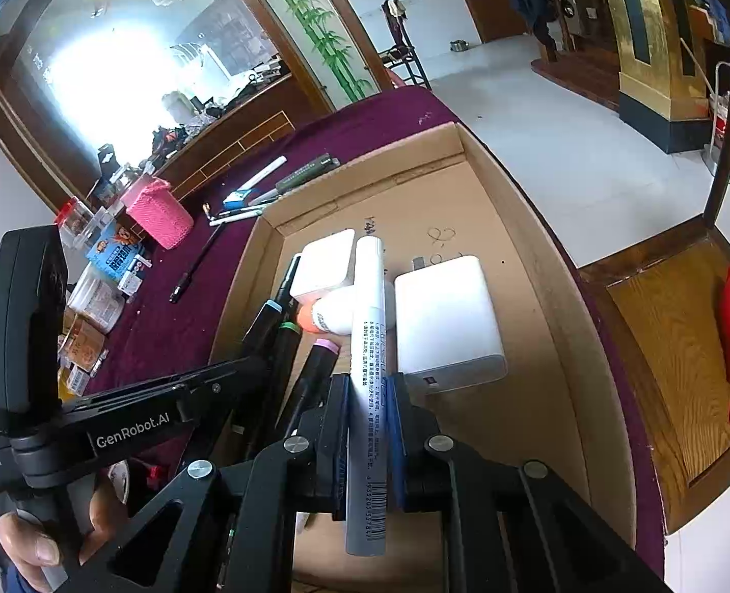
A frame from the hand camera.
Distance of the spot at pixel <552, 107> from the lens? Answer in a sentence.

In camera coordinates, the spot at pixel <552, 107> has a depth of 158.0 centimeters.

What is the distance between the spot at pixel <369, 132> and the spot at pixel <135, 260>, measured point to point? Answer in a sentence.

The Euclidean distance from the spot at pixel <369, 132> to the spot at pixel <135, 260> measures 47.0 centimeters.

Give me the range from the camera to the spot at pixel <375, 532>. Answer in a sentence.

From where the picture was taken, the spot at pixel <375, 532> is about 8.5 centimeters away.

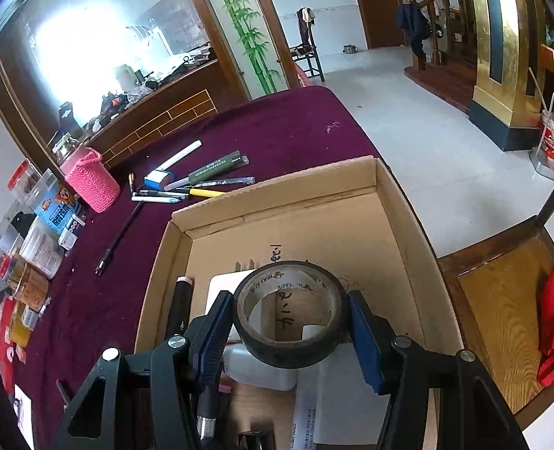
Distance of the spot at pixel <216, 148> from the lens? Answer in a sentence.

In camera coordinates, the spot at pixel <216, 148> has a depth of 37.6 centimeters.

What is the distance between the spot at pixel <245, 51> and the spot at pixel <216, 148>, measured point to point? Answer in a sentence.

The Euclidean distance from the spot at pixel <245, 51> to the spot at pixel <216, 148> measures 89.2 centimeters.

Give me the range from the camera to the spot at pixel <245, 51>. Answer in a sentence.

From where the picture was taken, the spot at pixel <245, 51> is about 91.0 centimeters away.

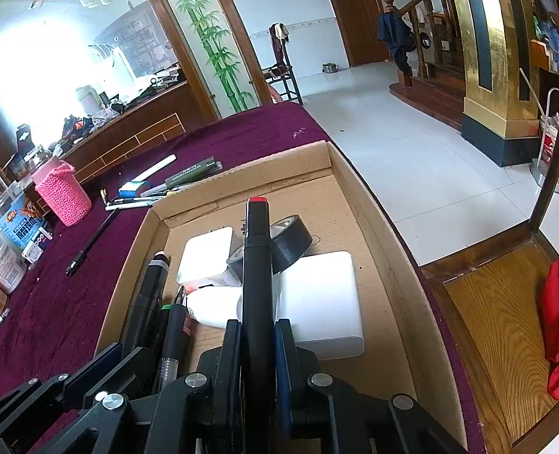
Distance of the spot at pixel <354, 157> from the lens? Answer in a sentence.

In camera coordinates, the spot at pixel <354, 157> has a depth of 179.0 centimeters.

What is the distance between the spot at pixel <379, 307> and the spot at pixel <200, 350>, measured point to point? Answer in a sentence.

The Euclidean distance from the spot at pixel <379, 307> to the spot at pixel <200, 350> measures 11.9 centimeters.

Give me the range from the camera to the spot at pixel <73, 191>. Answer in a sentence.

From where the picture was taken, the spot at pixel <73, 191> is about 41.3 centimeters away.

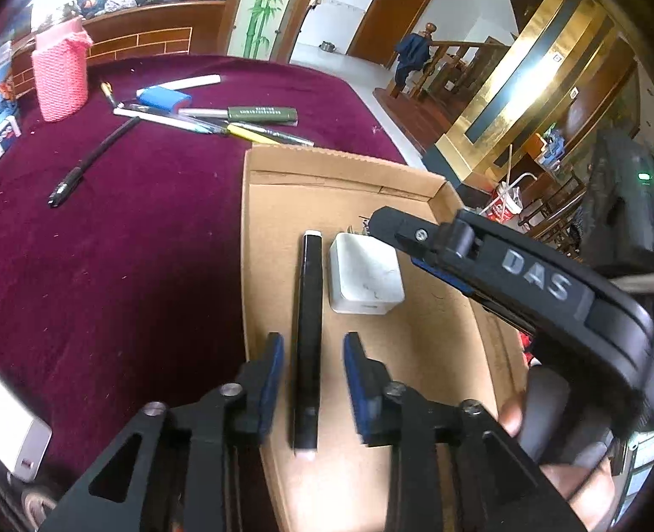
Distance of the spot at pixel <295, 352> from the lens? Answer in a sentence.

In camera coordinates, the spot at pixel <295, 352> has a depth of 15.2 centimeters.

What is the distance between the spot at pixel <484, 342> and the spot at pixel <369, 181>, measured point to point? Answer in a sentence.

The Euclidean distance from the spot at pixel <484, 342> to the spot at pixel <369, 181> measures 18.6 centimeters.

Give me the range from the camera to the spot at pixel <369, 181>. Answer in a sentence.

From where the picture was taken, the spot at pixel <369, 181> is about 23.6 centimeters away.

